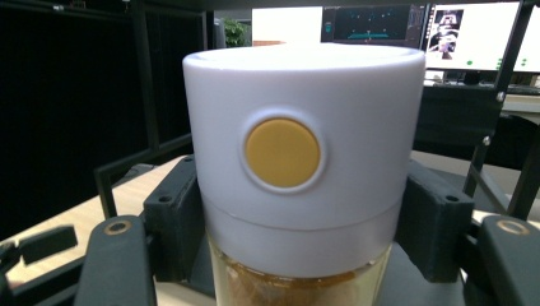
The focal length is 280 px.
Length of the straight line joining the jar @ (x=299, y=158) and pixel (x=473, y=91), in m? Format: JSON
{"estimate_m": 0.298}

The jar @ (x=299, y=158) is how far from the camera, in m? Format: JSON
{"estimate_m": 0.058}

Estimate how far from the lens pixel (x=259, y=172) is. Measure in m. Format: JSON
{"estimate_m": 0.061}

